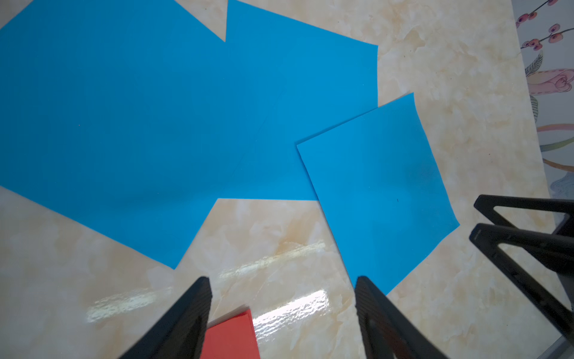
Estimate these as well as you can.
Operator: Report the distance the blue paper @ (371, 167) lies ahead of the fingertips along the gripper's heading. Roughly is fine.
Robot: 16cm
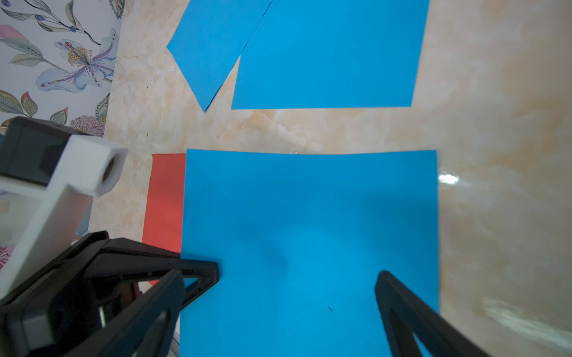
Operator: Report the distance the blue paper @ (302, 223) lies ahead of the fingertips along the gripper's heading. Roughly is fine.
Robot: 7cm
